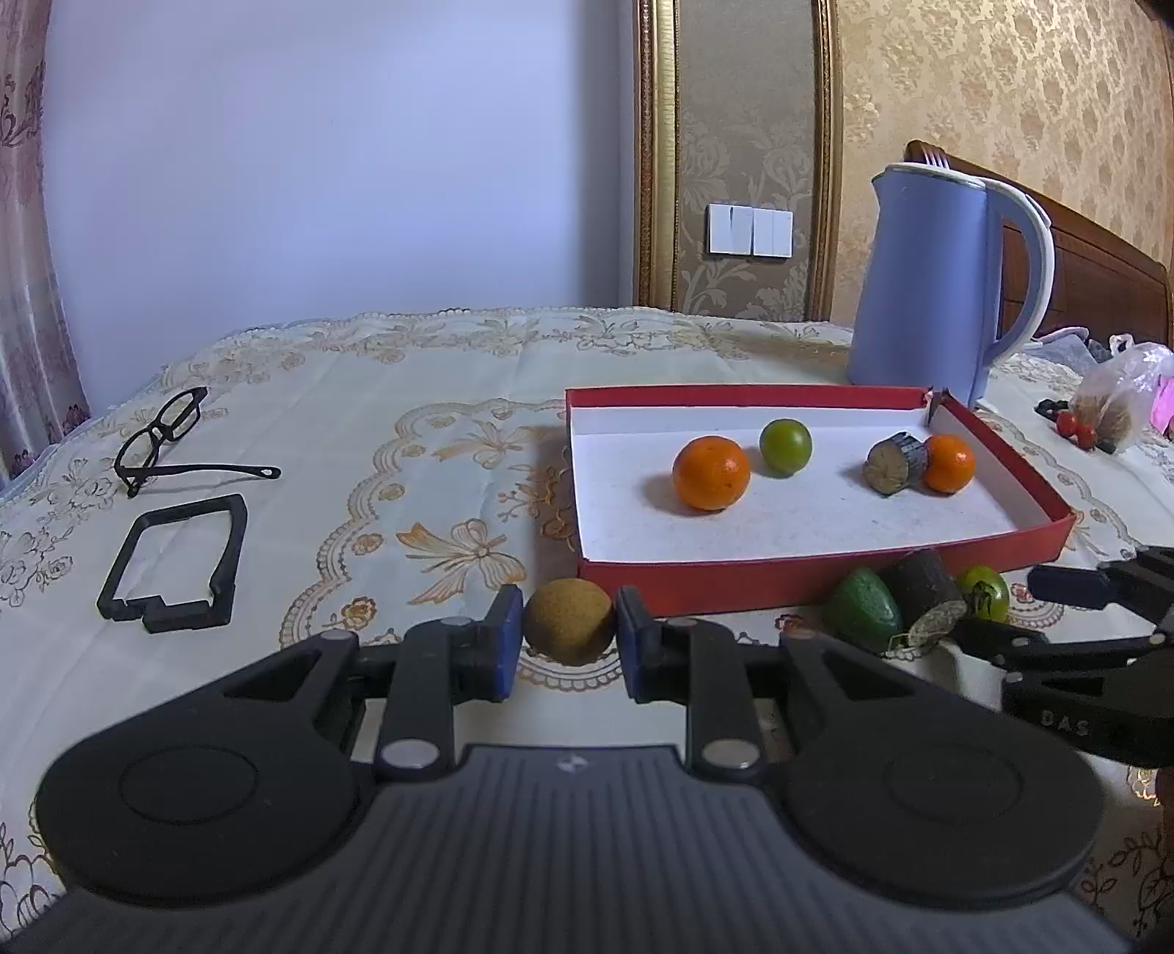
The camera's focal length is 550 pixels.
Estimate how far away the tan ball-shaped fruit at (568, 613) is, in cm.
13.8
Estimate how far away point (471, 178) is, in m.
0.858
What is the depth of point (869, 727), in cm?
6.0
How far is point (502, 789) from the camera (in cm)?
5.5
